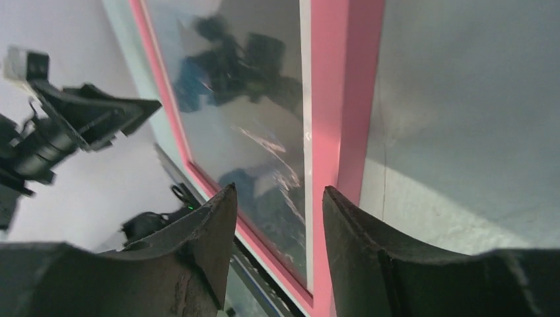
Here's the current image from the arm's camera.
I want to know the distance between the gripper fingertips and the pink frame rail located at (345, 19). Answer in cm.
About 8.5 cm.
